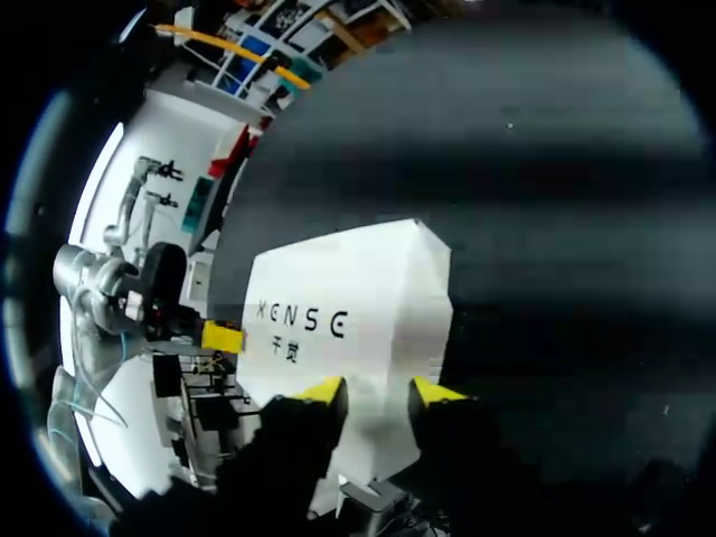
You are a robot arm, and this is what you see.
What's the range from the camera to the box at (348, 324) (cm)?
Approximately 11.8 cm.
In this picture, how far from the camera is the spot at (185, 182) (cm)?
Approximately 200.4 cm.
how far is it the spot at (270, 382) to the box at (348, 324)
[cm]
Approximately 10.2 cm.
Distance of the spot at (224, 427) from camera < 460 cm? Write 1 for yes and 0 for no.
1
